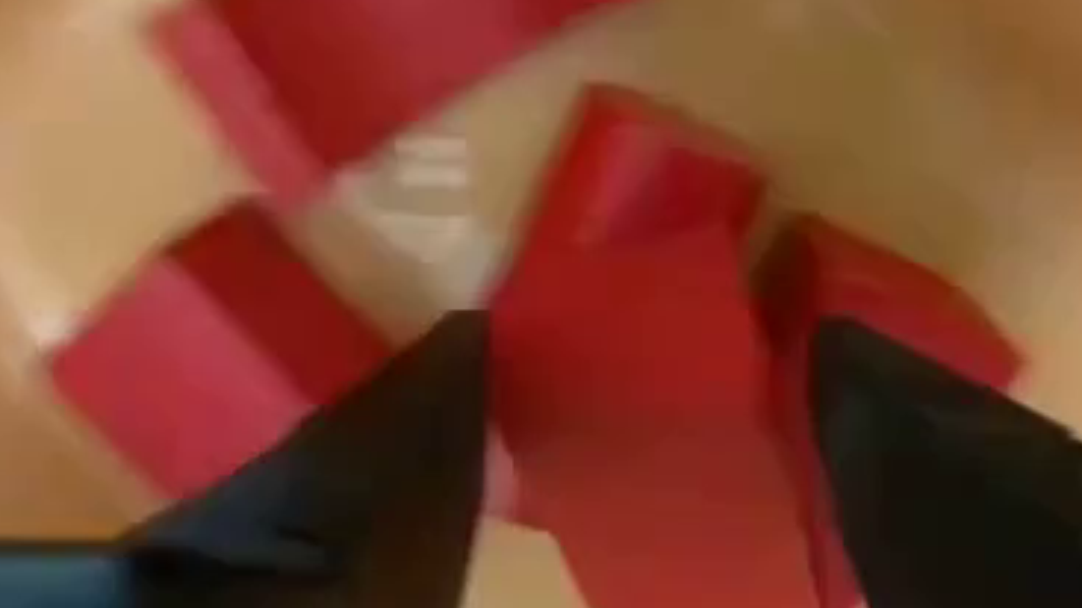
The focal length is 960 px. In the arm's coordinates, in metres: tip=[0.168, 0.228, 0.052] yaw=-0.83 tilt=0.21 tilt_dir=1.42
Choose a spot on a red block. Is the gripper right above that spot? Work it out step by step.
Red block: pixel (647, 385)
Where the gripper would land: (657, 355)
Error right in the image ≈ -0.001 m
Error up in the image ≈ -0.001 m
Image right, in the arm's axes = (cos(yaw), sin(yaw)) = (cos(-0.83), sin(-0.83)) = (0.675, -0.738)
Image up, in the arm's axes = (-sin(yaw), cos(yaw)) = (0.738, 0.675)
Move = error right * image right + error up * image up = -0.001 * (0.675, -0.738) + (-0.001) * (0.738, 0.675) = (-0.001, 0.000) m
Goal = tip + move = (0.168, 0.228) + (-0.001, 0.000) = (0.167, 0.228) m
Distance to move = sqrt((-0.001)^2 + 0.000^2) = 0.001 m
Lined up (within 0.02 m)? 0.001 < 0.02, so yes
